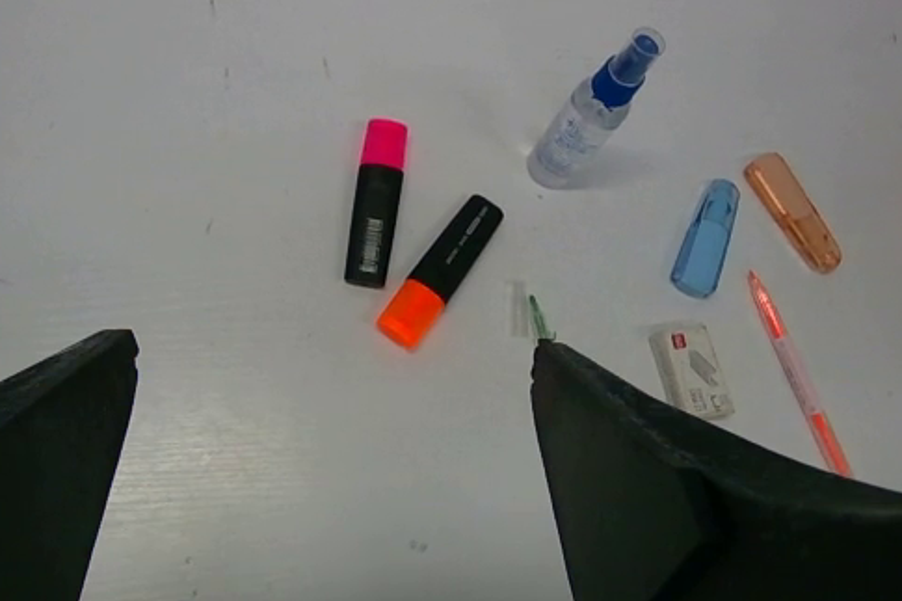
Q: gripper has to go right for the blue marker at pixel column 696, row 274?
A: Yep.
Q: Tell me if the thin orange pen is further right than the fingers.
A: Yep.
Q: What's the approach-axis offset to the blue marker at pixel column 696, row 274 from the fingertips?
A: ~198 mm.
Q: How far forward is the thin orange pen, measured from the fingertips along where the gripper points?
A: ~162 mm.
